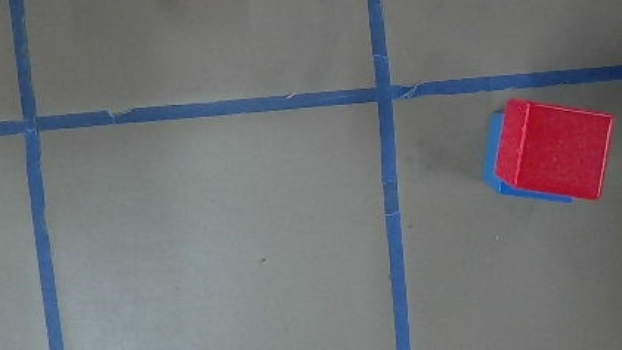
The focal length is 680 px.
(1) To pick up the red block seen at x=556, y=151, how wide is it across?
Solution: Close to 2.4 in.
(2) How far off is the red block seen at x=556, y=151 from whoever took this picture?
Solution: Roughly 15.0 in from the viewpoint.
